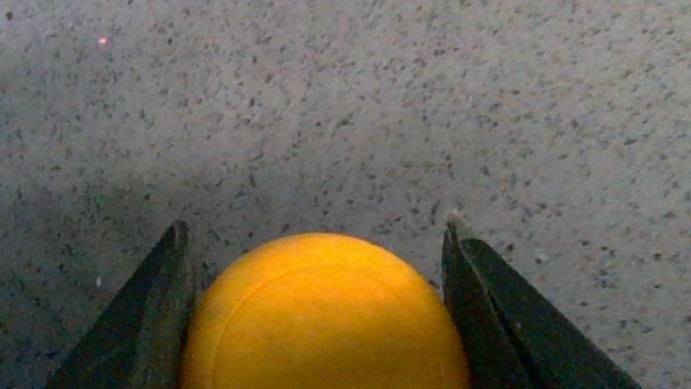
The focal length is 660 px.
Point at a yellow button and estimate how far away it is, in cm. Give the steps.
Pixel: (325, 375)
Opposite edges: (184, 361), (465, 361)
Span in pixels = 465 - 184 = 281 px
True span ≈ 3.6 cm
Depth = focal length × true span / span in pixels = 660 × 3.6 / 281 = 8.5 cm
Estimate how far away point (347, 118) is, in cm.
20.5
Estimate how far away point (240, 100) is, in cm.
20.8
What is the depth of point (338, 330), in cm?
8.3
